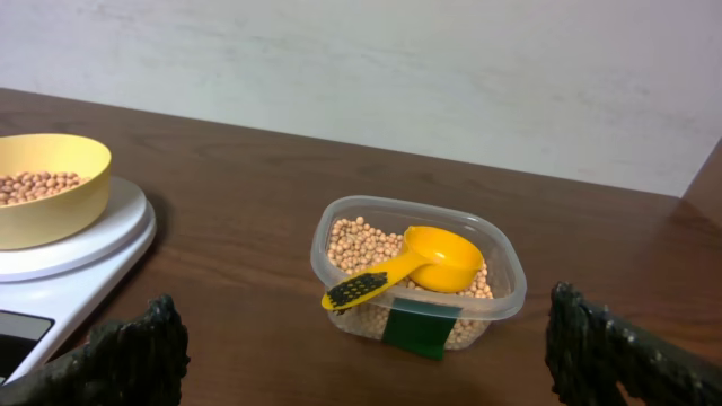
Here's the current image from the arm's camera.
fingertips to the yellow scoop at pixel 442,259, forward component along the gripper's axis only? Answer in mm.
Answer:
Roughly 171 mm.
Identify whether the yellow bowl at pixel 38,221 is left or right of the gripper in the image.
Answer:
Should be left.
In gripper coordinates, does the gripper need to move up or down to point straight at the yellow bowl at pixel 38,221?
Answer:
To aim directly at the yellow bowl at pixel 38,221, the end effector must shift, in its own frame, down.
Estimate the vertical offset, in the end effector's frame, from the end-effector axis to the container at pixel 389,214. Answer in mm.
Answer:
The gripper's vertical error to the container at pixel 389,214, expressed in its own frame, is 78 mm down.
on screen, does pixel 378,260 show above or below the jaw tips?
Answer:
Pixel 378,260 appears above the jaw tips in the image.
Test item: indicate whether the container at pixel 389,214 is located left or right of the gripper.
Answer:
Easy: right.
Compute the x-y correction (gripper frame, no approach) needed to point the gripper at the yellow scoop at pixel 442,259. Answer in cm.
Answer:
Move the gripper 6.6 cm to the right and 9.0 cm down.
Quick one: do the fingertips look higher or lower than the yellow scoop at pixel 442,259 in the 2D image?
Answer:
In the 2D image, the fingertips appear lower than the yellow scoop at pixel 442,259.
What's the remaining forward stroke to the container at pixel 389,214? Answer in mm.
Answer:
Roughly 226 mm.
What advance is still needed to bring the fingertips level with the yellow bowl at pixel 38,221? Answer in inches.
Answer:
I'd say 5.8 in.
